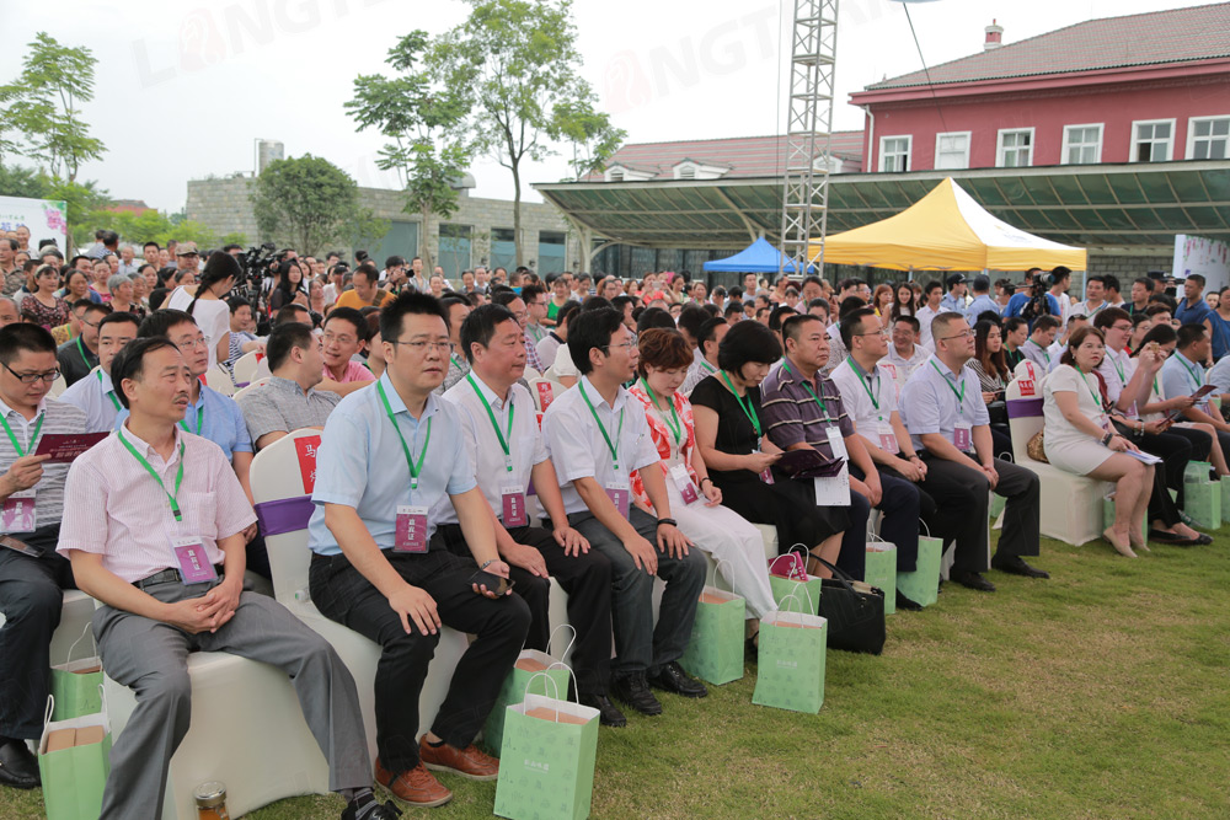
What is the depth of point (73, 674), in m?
2.588
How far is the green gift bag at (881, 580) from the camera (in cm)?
422.3
